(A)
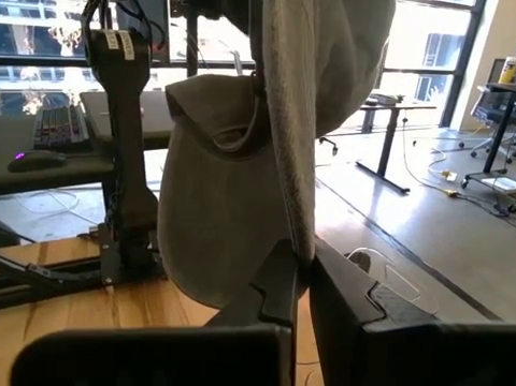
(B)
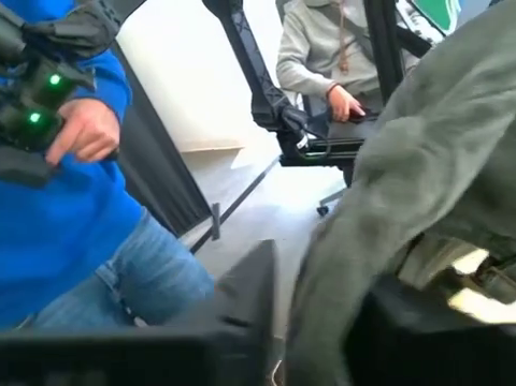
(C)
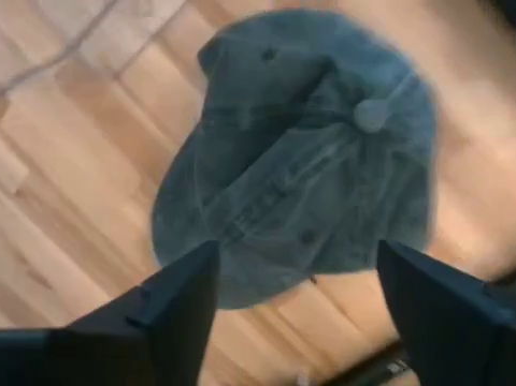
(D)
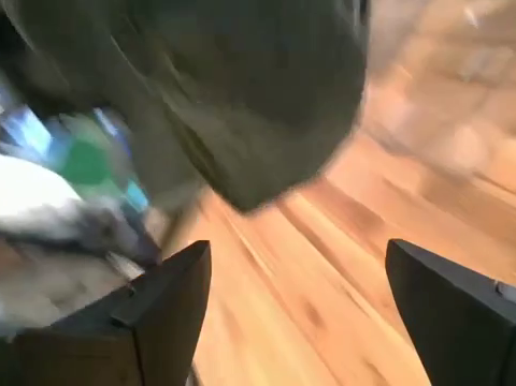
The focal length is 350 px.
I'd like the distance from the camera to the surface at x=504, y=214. It's roughly 0.3 meters from the lens.
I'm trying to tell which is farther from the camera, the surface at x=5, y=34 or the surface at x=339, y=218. The surface at x=339, y=218 is further.
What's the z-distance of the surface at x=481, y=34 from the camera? Roughly 0.4 meters from the viewpoint.
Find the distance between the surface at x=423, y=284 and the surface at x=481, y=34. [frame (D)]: They're about 0.4 meters apart.
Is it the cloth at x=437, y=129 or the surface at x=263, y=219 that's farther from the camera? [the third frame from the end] I think the surface at x=263, y=219.
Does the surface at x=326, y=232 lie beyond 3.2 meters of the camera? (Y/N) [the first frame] N
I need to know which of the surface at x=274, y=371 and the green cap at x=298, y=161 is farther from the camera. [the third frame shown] Looks like the surface at x=274, y=371.
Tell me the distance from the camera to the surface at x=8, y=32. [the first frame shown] I'd estimate 3.1 meters.
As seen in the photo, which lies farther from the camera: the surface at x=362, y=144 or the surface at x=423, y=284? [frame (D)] The surface at x=362, y=144.
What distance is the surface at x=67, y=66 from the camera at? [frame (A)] I'd say 3.3 meters.
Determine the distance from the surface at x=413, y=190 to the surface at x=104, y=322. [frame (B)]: I'd say 0.8 meters.
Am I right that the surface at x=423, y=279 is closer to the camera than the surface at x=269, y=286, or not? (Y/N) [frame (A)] N
